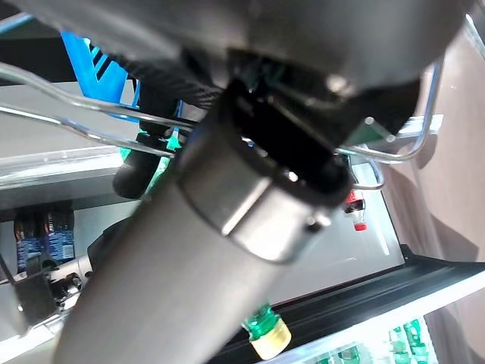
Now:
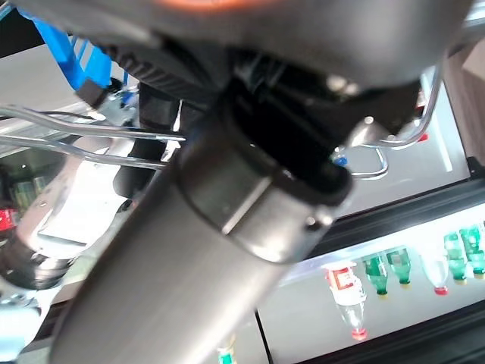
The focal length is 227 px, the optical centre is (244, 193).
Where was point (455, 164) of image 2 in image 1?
[391, 250]
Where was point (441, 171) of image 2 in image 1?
[380, 255]
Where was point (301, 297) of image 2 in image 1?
out of view
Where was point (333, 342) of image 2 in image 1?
out of view
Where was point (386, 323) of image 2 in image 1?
out of view
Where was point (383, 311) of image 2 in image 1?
out of view
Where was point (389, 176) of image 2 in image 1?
[336, 257]
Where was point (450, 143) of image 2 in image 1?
[386, 231]
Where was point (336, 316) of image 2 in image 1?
out of view
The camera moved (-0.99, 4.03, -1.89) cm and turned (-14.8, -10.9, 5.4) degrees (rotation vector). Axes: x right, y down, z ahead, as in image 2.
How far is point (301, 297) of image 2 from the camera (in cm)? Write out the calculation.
In image 1: out of view, so can't triangulate
Estimated depth ≈ 71.0 cm
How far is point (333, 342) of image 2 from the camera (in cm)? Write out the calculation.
In image 1: out of view, so can't triangulate
Estimated depth ≈ 70.5 cm
